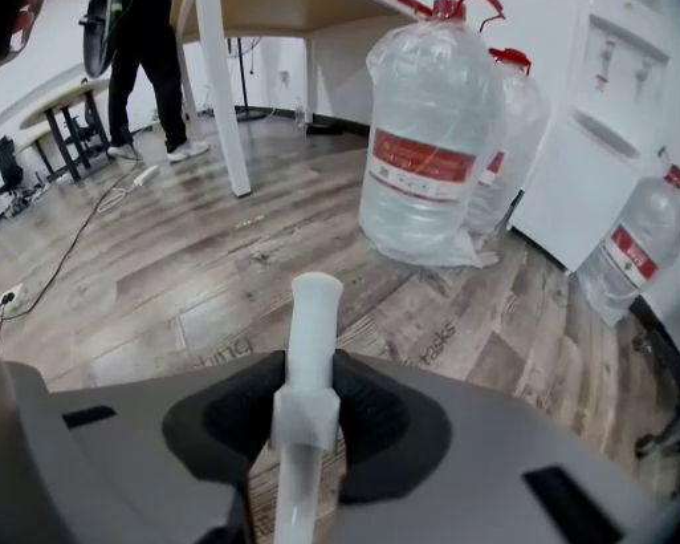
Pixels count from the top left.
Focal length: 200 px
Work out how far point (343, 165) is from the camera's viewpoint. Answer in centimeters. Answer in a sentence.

In this image, the depth of point (343, 165) is roughly 78.8 centimetres.

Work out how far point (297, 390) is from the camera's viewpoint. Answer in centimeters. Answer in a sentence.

In this image, the depth of point (297, 390) is roughly 9.5 centimetres.

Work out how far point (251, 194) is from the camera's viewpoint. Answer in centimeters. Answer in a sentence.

In this image, the depth of point (251, 194) is roughly 58.3 centimetres.

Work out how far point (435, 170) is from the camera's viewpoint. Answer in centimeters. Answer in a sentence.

In this image, the depth of point (435, 170) is roughly 30.4 centimetres.

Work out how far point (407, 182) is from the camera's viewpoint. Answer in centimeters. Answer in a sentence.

In this image, the depth of point (407, 182) is roughly 33.7 centimetres.

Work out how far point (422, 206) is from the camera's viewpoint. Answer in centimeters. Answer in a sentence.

In this image, the depth of point (422, 206) is roughly 35.8 centimetres.

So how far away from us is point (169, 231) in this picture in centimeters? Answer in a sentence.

Point (169, 231) has a depth from the camera of 43.9 centimetres.

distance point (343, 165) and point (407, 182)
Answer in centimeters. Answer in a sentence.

The distance from point (343, 165) to point (407, 182) is 54.7 centimetres.

